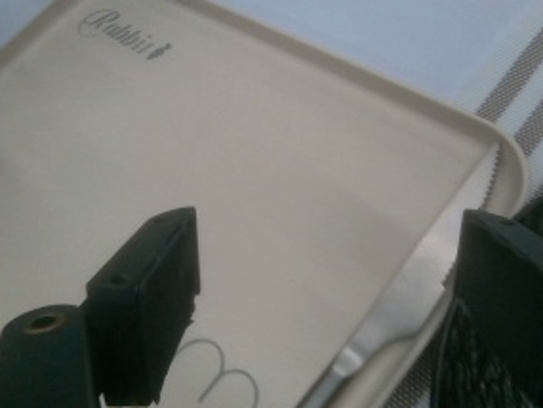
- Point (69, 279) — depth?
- ~23.5 centimeters.
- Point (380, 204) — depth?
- ~20.1 centimeters.
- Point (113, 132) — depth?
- ~27.4 centimeters.
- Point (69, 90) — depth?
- ~30.4 centimeters.
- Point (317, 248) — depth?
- ~20.1 centimeters.
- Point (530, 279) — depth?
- ~7.1 centimeters.
